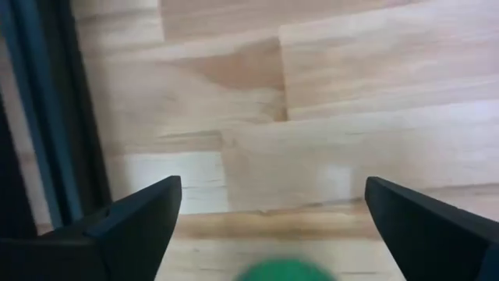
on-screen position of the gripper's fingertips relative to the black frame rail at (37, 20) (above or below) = below
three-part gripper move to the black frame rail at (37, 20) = left 107 millimeters, then up 69 millimeters, then forward 27 millimeters
